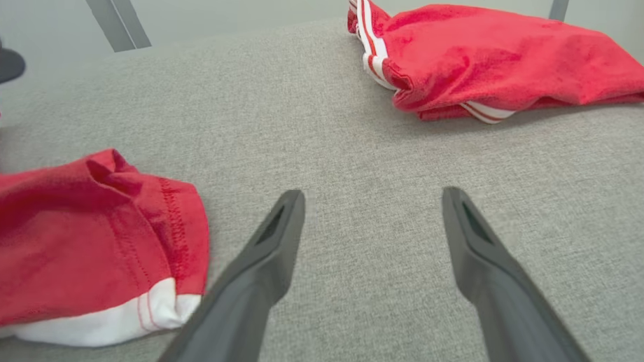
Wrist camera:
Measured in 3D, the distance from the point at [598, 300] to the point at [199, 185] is 22 centimetres.
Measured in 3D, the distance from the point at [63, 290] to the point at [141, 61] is 27 centimetres.
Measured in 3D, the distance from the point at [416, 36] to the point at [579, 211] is 17 centimetres.
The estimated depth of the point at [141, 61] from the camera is 37 centimetres.
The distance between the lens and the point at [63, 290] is 16 centimetres.
